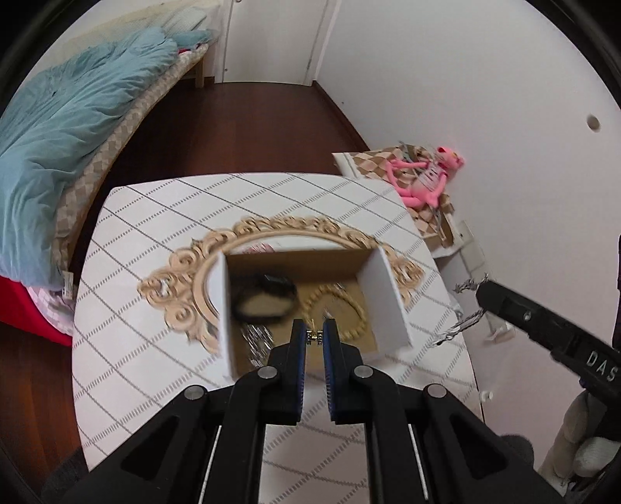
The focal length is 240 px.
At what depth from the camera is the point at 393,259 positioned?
36.2 centimetres

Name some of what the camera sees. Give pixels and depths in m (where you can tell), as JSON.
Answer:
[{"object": "beaded gold necklace", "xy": [342, 310]}, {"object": "ornate cream-framed mirror", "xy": [183, 283]}, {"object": "teal duvet", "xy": [78, 116]}, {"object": "open box", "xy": [382, 295], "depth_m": 0.266}, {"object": "pink plush toy", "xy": [425, 178], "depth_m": 0.750}]

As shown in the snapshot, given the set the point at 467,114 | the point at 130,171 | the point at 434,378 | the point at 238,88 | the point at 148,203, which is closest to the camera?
the point at 434,378

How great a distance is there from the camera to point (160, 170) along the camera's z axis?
0.929 meters

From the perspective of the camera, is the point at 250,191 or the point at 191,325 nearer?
the point at 191,325

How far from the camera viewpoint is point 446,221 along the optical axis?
76.0cm

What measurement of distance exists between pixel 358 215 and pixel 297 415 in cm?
36.1

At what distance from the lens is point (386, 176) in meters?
0.850

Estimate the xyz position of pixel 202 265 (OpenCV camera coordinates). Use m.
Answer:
(-0.141, 0.003, 0.283)

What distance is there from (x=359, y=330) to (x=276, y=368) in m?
0.218

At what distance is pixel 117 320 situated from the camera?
0.215 meters

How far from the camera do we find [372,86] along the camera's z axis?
1079mm

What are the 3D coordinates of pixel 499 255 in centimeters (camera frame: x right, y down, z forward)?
(59.6, -2.5, 58.8)

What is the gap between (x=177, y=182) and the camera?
0.343 metres

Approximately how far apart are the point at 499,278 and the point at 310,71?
2297 millimetres

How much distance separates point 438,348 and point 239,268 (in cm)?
29.3

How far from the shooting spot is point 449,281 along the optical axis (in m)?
0.814

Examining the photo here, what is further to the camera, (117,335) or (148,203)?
(148,203)
